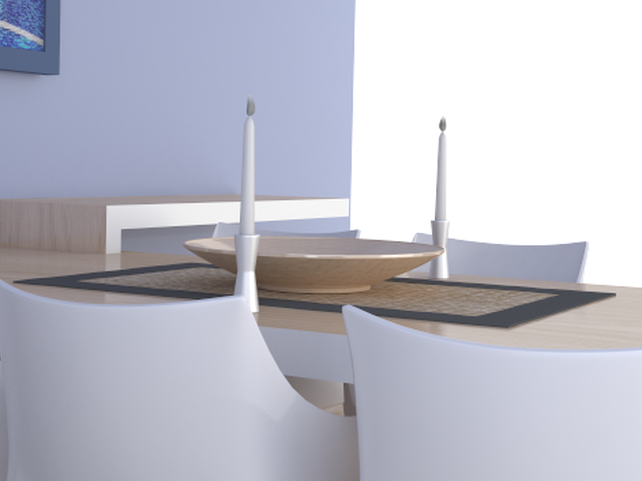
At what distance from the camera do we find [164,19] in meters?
3.94

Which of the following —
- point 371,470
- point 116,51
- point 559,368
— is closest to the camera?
point 559,368

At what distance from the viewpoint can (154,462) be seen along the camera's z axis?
5.09 feet

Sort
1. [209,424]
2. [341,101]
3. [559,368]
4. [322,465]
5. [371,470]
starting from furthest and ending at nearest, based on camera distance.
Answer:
[341,101], [322,465], [209,424], [371,470], [559,368]

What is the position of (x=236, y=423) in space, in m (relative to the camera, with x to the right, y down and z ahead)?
(-0.11, 0.23, 1.53)

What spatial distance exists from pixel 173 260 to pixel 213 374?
1381 millimetres

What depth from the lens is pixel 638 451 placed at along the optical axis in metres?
1.24

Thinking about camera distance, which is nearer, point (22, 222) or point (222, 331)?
point (222, 331)

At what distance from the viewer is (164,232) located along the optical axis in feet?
13.1

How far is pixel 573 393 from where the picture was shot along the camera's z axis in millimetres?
1240

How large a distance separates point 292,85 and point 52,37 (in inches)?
57.2

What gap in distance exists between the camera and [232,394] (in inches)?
59.7

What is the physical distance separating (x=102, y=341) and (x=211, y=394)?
0.16 metres

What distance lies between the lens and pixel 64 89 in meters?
3.54

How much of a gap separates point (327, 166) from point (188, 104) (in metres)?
1.00

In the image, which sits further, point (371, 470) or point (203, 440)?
point (203, 440)

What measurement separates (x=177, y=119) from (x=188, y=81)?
0.14 metres

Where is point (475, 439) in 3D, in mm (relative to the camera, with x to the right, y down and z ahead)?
(163, 211, 1300)

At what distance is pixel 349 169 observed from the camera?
16.8 feet

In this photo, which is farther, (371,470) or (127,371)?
(127,371)

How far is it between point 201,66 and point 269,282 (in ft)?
6.82

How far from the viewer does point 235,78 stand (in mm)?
4321

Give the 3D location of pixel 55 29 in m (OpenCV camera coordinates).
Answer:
(-0.75, -0.60, 3.38)
